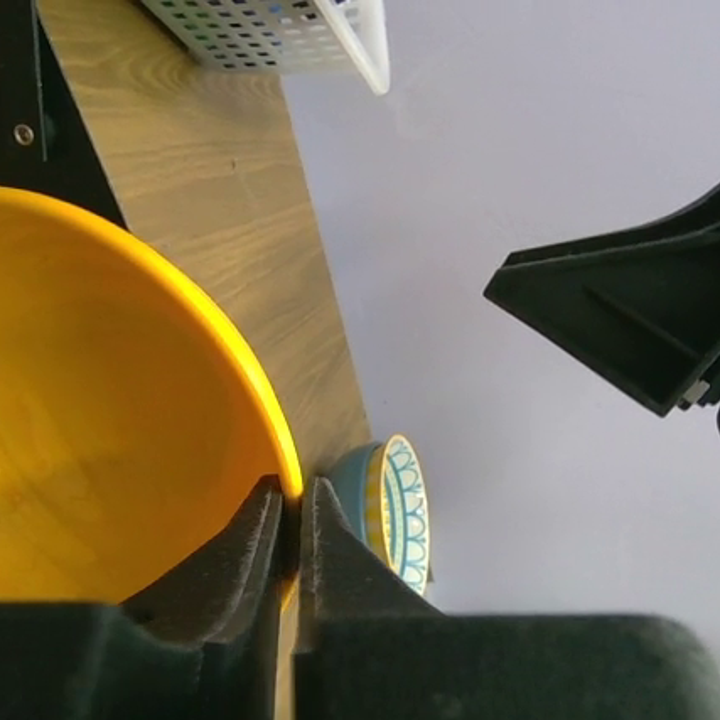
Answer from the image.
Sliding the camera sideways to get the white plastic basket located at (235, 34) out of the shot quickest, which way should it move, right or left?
Right
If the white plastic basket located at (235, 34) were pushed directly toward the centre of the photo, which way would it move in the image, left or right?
Right
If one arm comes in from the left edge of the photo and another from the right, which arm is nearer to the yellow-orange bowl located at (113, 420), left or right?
Left
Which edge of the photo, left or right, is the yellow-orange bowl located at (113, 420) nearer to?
Left
